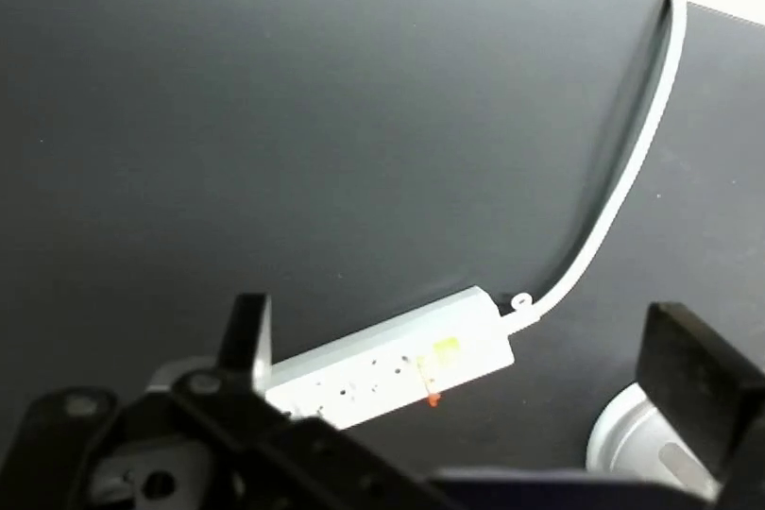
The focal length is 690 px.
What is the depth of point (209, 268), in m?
0.487
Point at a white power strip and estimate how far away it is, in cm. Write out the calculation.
Pixel: (389, 365)
Endpoints: (371, 327), (402, 406)
Apparent size = √((402 - 371)² + (406 - 327)²) = 85 px
Real size ≈ 6.0 cm
Distance from the camera = focal length · real size / apparent size = 690 · 6.0 / 85 = 48.7 cm
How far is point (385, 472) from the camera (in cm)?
8.8
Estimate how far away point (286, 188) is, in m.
0.476
